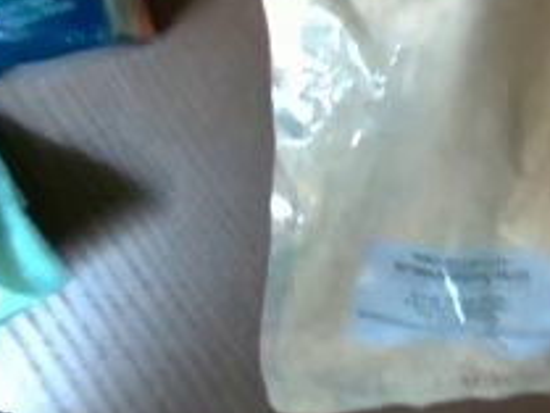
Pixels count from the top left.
Who's farther from the camera here, point (530, 238) or point (140, 309)? Point (140, 309)
How far back from the lens is point (522, 388)? Roughly is fine. 11 in
Tell me if point (377, 343) is nearer to the camera than 20 in. Yes
If you measured from the camera, would point (17, 24) or point (235, 180) be closer? Point (17, 24)
Tell me how far into the scene point (161, 395) sits, measured from the camera. Roughly is fine. 12 in
Estimate, in the real 3D scene, the distance from point (530, 238) to point (161, 395). Roughly is fine. 6 in
